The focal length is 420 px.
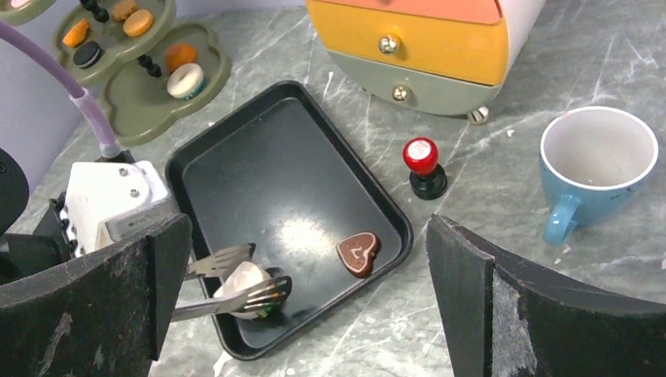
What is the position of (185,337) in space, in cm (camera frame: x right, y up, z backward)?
(-17.5, -17.6, -49.9)

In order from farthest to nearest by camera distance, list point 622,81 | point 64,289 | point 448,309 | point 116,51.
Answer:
point 116,51 → point 622,81 → point 448,309 → point 64,289

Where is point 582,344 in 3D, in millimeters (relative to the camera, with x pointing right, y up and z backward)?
(36, -22, -61)

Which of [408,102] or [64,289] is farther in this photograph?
[408,102]

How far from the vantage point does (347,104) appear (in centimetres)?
59.5

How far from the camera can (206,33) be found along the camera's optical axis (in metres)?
0.760

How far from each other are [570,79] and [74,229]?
0.530 metres

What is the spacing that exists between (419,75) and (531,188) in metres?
0.170

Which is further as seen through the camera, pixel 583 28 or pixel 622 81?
pixel 583 28

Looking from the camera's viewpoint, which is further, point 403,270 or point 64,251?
point 403,270

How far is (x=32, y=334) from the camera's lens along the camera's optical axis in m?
0.069

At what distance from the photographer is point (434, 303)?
42.7cm

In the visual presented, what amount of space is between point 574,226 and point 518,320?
1.210 feet

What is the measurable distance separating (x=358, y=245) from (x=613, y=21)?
1.386 feet

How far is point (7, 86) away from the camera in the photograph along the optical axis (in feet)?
2.281

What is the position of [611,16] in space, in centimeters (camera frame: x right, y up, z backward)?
(34.9, 21.7, -52.4)

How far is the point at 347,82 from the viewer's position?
24.25 inches

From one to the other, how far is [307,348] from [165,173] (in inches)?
13.15

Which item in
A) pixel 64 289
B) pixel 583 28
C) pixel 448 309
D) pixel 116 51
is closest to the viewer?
pixel 64 289

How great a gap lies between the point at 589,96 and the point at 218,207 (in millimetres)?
480

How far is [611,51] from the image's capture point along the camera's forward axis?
0.501 meters

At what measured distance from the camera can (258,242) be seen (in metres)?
0.530

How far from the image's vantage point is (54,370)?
75mm
